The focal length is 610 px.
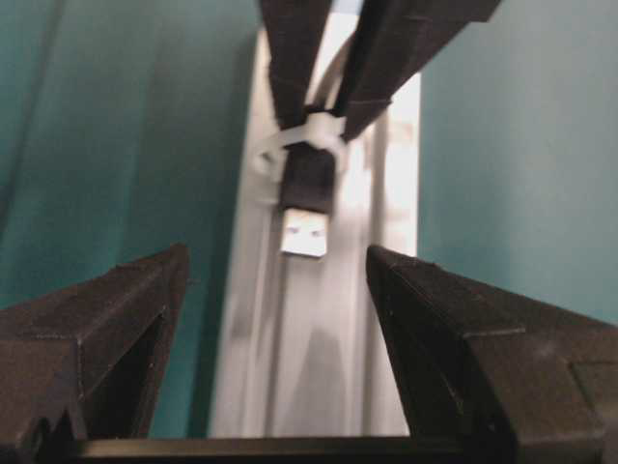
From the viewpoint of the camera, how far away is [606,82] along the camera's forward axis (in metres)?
0.25

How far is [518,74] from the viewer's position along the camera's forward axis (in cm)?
25.1

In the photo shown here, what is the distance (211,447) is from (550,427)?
3.9 cm

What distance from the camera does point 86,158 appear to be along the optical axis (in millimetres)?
235

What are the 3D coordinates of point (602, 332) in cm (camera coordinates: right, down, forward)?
(4.2, 1.4, 8.5)

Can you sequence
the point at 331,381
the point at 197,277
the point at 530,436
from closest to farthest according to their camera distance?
the point at 530,436 → the point at 331,381 → the point at 197,277

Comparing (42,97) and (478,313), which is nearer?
(478,313)

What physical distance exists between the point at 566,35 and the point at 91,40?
0.20m

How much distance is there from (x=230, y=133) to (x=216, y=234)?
0.04m

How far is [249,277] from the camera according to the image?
204 mm

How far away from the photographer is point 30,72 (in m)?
0.25

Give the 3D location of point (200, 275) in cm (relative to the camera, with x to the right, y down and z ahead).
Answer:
(-3.5, 1.7, 22.0)

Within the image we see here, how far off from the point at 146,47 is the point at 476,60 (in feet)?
0.45

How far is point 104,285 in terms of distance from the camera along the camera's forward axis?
11.2cm

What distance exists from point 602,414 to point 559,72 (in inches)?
8.42

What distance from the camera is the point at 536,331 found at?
0.09m

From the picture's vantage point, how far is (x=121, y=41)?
0.25 metres

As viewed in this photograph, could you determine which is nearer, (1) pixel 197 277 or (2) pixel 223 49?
(1) pixel 197 277

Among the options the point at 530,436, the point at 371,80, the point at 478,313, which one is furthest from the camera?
the point at 371,80

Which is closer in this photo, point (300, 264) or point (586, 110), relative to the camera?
point (300, 264)

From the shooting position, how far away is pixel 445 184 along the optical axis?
0.768ft

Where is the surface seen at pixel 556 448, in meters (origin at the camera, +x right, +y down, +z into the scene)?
(0.028, 0.024, 0.067)
